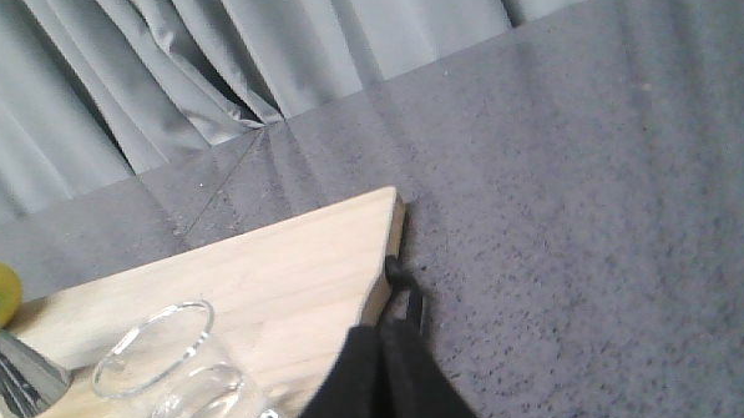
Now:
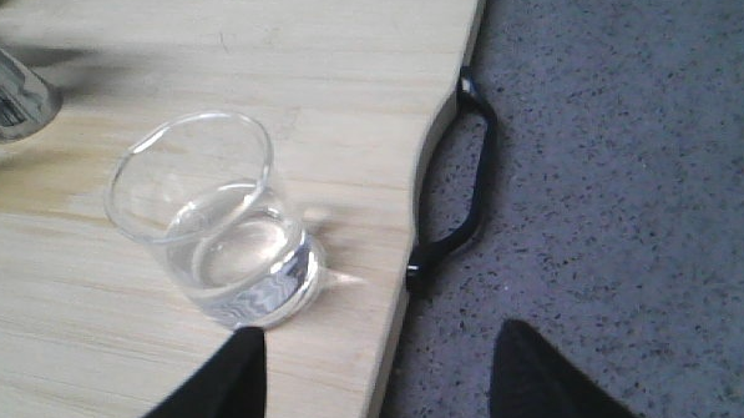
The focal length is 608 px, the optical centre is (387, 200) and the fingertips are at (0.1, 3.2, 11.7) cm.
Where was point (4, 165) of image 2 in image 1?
out of view
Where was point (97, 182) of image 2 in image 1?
out of view
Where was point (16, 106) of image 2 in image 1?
[37, 390]
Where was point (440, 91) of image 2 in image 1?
[370, 276]
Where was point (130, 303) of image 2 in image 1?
out of view
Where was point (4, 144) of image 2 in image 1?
out of view
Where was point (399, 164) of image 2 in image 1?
[342, 334]
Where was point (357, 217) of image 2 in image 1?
[310, 383]
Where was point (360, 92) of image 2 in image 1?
[309, 296]
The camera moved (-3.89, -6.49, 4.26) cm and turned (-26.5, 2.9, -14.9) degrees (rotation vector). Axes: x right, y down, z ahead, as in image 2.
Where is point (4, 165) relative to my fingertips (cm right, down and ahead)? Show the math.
In image 1: out of view, so can't triangulate
Depth by eye ≈ 27.7 cm
Right of the camera ≈ -17.2 cm
Down from the camera ≈ -1.6 cm
From the fingertips = (right, down, depth) - fingertips = (-17.2, -1.6, 27.7) - (0.1, 3.2, 11.7) = (-17.3, -4.8, 16.0) cm
Between the fingers? no
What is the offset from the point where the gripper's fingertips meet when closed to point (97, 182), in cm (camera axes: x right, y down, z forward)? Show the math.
In image 1: out of view, so can't triangulate
Depth by eye ≈ 26.0 cm
Right of the camera = (x - centre x) * depth / focal length = (97 - 387) * 26.0 / 608 = -12.4 cm
Down from the camera = (y - centre y) * depth / focal length = (182 - 200) * 26.0 / 608 = -0.8 cm
From the fingertips = (right, down, depth) - fingertips = (-12.4, -0.8, 26.0) - (0.1, 3.2, 11.7) = (-12.5, -4.0, 14.3) cm
Between the fingers? no
